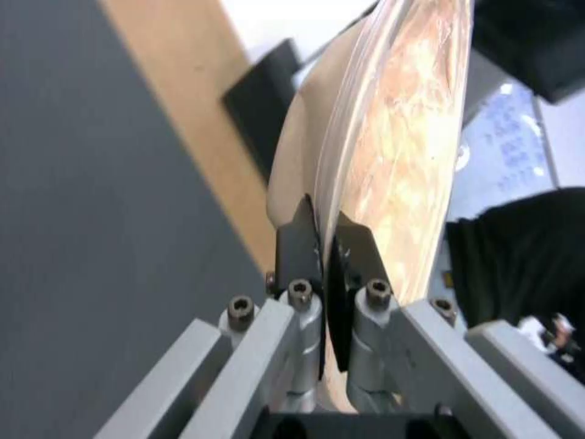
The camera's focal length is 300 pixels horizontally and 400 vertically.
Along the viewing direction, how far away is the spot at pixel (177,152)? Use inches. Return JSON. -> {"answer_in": 13.4}
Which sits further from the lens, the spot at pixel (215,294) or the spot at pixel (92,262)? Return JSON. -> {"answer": "spot at pixel (215,294)"}
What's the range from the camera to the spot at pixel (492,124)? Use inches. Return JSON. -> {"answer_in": 86.0}
